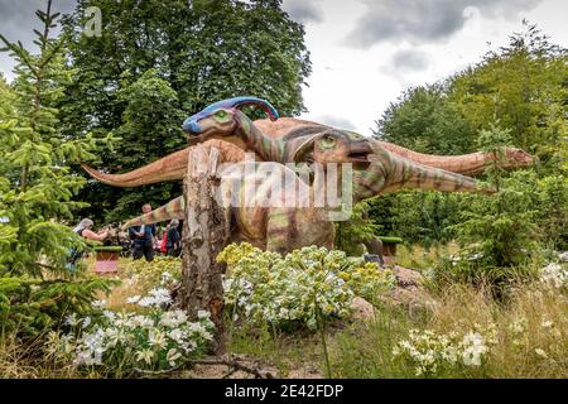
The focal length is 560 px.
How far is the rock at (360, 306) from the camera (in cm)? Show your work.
Endpoints: (351, 308), (373, 308)
Real size ≈ 22.2 cm
Size in the image = 373 - 351 = 22 px
Distance = focal length * real size / size in the image = 560 * 22.2 / 22 = 565.1 cm
